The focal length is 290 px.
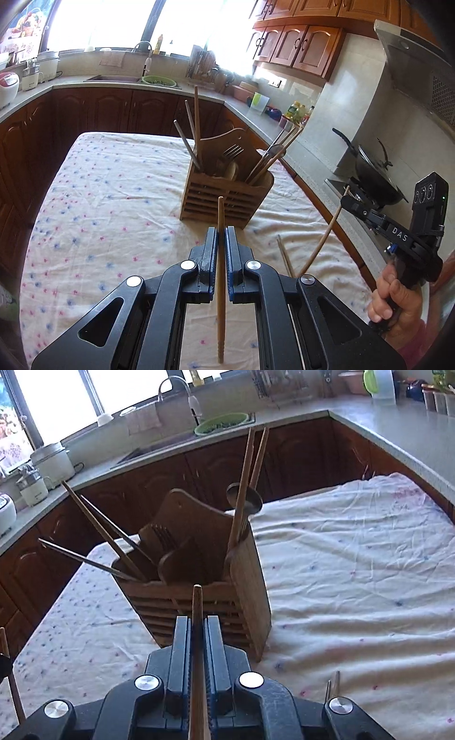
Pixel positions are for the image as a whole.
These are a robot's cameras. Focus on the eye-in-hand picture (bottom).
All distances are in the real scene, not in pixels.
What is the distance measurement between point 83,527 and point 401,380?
2013 millimetres

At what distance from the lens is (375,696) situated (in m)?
0.235

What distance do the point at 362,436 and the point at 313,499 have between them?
0.460m

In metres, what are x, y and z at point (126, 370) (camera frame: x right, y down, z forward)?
(-0.694, -1.346, 1.734)

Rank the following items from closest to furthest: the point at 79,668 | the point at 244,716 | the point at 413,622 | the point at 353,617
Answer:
the point at 244,716, the point at 413,622, the point at 353,617, the point at 79,668

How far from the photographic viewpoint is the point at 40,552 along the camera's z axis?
3.954ft

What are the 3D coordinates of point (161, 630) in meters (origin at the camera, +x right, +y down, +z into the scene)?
(-0.079, 0.094, 0.347)

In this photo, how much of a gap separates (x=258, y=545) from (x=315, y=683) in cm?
28.6

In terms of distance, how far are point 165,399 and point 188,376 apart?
22.3 centimetres

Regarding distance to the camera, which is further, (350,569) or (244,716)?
(350,569)

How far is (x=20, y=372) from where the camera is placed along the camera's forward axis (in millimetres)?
1659

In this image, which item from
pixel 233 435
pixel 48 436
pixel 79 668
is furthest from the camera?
pixel 48 436

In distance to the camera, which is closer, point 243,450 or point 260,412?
point 243,450

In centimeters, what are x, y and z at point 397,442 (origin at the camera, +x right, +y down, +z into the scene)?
(42.7, -27.0, 60.0)

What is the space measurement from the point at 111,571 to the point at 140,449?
1687 mm

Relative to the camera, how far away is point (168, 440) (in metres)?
1.700

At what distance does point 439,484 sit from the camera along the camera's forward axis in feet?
1.369

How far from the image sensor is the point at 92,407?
6.170 feet

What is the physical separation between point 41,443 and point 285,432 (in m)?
2.032

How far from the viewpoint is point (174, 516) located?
1.035 ft

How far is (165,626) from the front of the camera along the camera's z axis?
33.8cm

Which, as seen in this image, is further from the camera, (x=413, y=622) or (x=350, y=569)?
(x=350, y=569)

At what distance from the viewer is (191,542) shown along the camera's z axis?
1.026ft
